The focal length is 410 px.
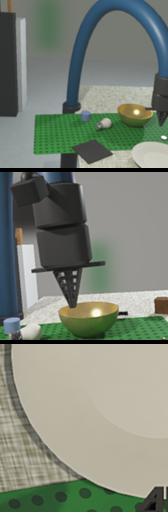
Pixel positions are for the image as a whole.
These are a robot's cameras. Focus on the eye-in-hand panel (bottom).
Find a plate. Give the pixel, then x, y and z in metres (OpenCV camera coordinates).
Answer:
[160, 354], at (0.050, -0.049, 0.265)

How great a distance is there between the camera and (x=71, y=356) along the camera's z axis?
27.8cm

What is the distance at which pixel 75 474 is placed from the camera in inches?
12.76

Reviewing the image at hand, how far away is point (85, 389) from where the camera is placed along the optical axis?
28.8cm

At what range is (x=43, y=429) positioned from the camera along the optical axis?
29.1 centimetres
